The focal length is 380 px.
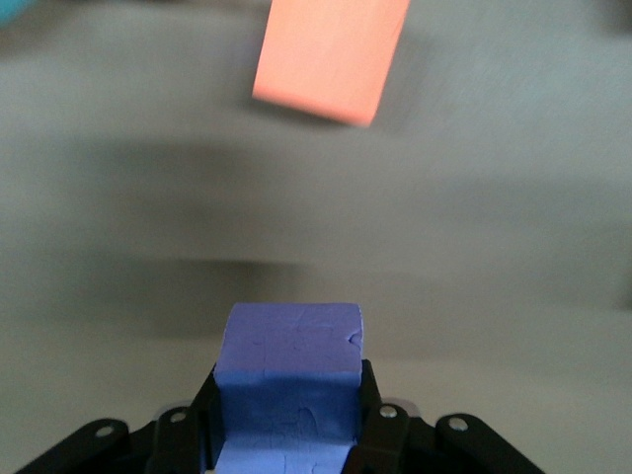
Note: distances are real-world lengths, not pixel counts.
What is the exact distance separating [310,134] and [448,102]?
0.295 feet

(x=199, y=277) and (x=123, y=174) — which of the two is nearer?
(x=123, y=174)

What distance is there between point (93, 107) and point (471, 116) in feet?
0.804

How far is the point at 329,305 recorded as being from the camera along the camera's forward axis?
0.601ft

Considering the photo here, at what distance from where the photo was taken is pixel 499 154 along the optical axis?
25.0 centimetres

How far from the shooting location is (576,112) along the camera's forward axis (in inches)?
9.46

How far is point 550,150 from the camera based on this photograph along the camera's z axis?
0.248 m

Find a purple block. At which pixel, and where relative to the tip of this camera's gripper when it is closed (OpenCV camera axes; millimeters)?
(288,380), offset (0, -9, -28)

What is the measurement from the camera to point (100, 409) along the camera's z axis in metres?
0.322

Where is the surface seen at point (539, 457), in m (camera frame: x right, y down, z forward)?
(0.190, 0.189, 0.326)

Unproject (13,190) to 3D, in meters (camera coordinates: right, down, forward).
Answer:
(-0.215, -0.034, 0.266)

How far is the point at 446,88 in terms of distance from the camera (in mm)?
238

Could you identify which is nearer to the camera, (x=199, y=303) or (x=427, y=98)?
(x=427, y=98)

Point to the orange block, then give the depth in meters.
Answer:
[332, 58], 0.179 meters

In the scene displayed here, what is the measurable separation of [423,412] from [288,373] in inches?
8.81

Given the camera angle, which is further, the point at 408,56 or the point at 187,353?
the point at 187,353

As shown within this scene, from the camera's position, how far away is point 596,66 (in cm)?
23.2

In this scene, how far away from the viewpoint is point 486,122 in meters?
0.244

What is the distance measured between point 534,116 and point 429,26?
8.8cm
